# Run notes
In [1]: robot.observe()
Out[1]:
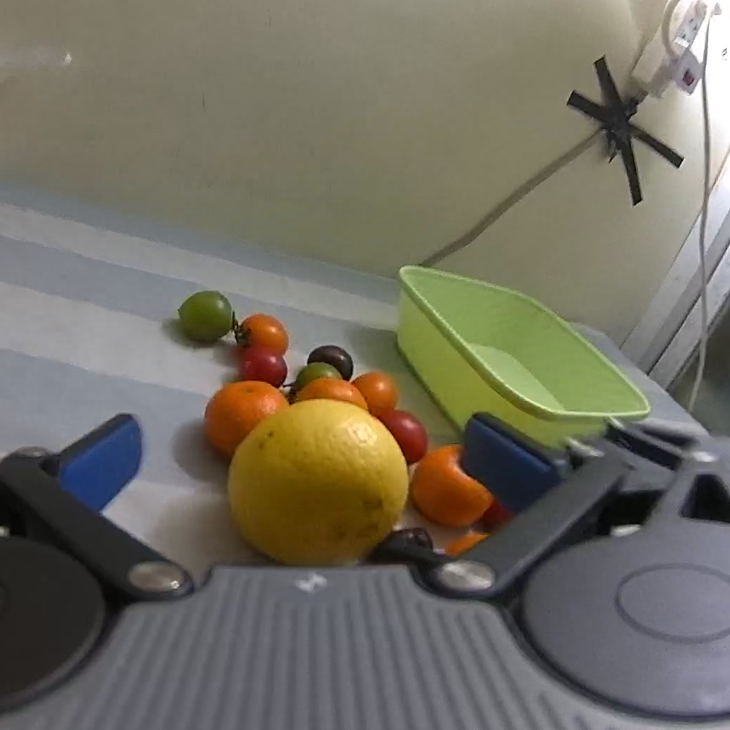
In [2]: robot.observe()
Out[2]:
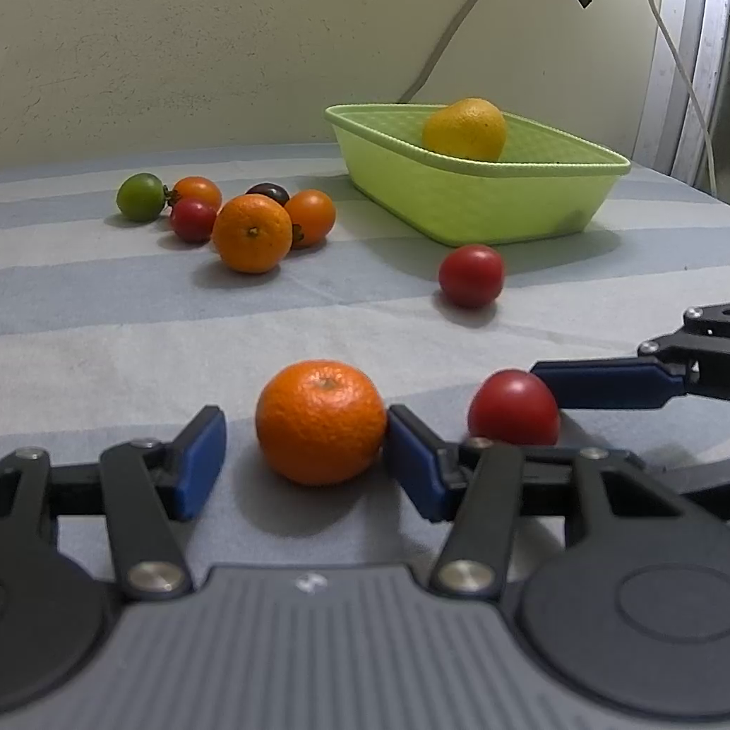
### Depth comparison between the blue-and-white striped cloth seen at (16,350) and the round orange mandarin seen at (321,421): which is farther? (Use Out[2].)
the blue-and-white striped cloth

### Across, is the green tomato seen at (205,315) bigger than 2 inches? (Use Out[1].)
no

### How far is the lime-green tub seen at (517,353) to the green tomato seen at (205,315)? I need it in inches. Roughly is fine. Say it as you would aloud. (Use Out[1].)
eleven inches

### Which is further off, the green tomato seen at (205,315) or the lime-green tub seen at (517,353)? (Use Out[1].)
the lime-green tub

